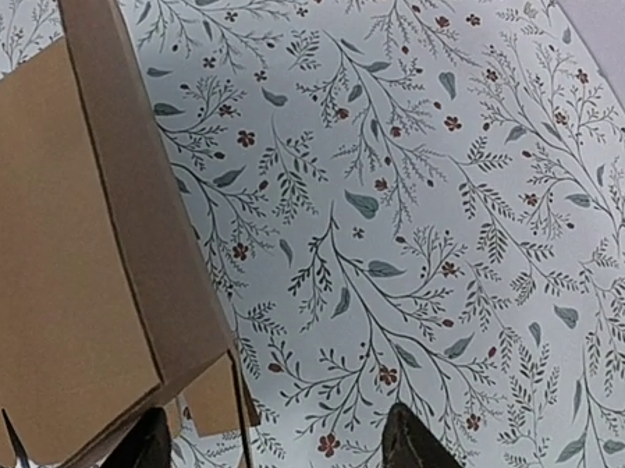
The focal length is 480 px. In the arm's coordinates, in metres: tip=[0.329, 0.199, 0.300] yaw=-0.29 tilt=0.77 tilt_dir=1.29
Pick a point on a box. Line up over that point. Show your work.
Box: pixel (78, 304)
Where the gripper would land: (277, 369)
Gap right in the image ~ -0.164 m
Gap up in the image ~ 0.049 m
Image right, in the arm's axes = (cos(yaw), sin(yaw)) = (cos(-0.29), sin(-0.29)) = (0.958, -0.286)
Image up, in the arm's axes = (-sin(yaw), cos(yaw)) = (0.286, 0.958)
Move = gap right * image right + gap up * image up = -0.164 * (0.958, -0.286) + 0.049 * (0.286, 0.958) = (-0.143, 0.094) m
Target = tip + move = (0.329, 0.199) + (-0.143, 0.094) = (0.186, 0.293) m
Distance to move = sqrt((-0.143)**2 + 0.094**2) = 0.171 m
Lined up to begin with (within 0.02 m)? 0.171 >= 0.02, so no
